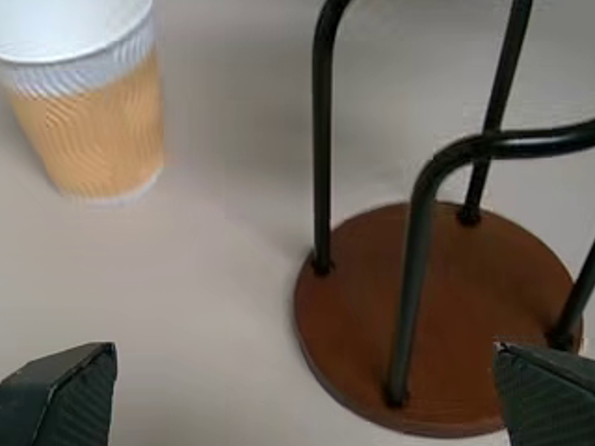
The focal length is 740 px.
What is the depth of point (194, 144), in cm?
35.1
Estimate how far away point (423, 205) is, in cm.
18.2
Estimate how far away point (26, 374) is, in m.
0.086
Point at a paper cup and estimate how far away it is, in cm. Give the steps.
Pixel: (66, 25)
Edge pixels: (4, 86), (159, 73)
Apparent span = sqrt((159 - 4)^2 + (86 - 73)^2) = 156 px
Physical span ≈ 6.3 cm
Distance = focal length * physical span / apparent span = 740 * 6.3 / 156 = 29.9 cm
